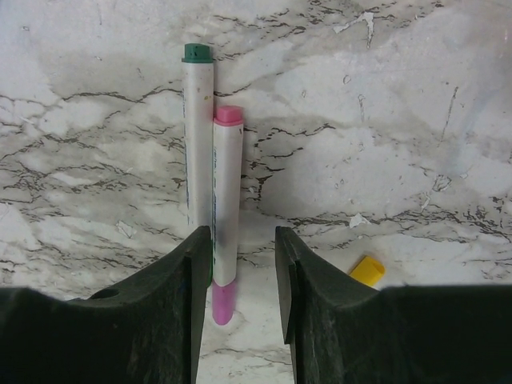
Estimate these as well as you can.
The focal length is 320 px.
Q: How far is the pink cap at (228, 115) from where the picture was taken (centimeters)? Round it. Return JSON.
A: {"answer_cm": 13}
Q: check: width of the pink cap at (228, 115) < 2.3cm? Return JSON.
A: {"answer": true}
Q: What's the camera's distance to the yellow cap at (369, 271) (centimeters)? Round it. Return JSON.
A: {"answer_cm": 16}
